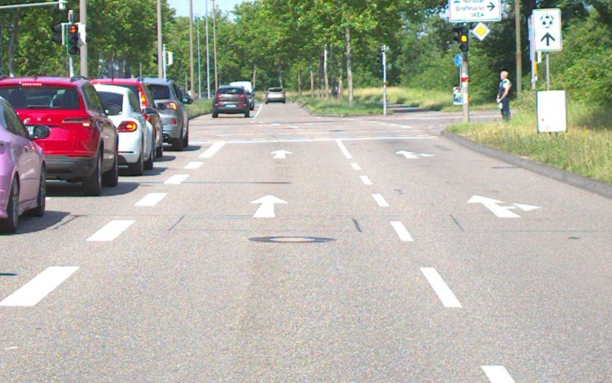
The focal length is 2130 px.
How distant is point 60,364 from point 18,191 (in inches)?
375

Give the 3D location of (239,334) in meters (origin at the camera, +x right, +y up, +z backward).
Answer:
(-0.41, -0.86, -13.03)

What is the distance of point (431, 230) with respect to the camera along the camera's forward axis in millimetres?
21970

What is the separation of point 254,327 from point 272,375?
212 centimetres

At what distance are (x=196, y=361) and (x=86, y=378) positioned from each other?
81 cm

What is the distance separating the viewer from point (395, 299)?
594 inches

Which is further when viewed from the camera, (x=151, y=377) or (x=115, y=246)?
(x=115, y=246)

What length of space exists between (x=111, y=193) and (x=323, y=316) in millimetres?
14997

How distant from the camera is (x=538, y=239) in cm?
2075

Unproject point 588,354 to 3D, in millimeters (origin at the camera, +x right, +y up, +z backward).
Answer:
(1588, -905, -12000)

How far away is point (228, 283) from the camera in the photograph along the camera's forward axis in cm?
1614

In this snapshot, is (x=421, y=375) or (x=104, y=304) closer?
(x=421, y=375)

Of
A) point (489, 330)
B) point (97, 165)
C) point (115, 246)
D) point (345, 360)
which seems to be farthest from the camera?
point (97, 165)

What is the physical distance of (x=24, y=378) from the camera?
11.0 metres

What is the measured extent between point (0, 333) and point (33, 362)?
52.0 inches

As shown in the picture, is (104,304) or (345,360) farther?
(104,304)

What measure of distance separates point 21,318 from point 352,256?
5415mm

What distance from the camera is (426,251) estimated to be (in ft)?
62.8

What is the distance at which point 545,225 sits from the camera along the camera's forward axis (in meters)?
22.8

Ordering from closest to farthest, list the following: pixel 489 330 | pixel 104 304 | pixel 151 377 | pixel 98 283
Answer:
1. pixel 151 377
2. pixel 489 330
3. pixel 104 304
4. pixel 98 283

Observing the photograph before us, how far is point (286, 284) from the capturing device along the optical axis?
16167mm

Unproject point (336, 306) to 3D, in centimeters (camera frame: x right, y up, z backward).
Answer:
(21, -78, -1461)

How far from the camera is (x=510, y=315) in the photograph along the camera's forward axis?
14033 millimetres
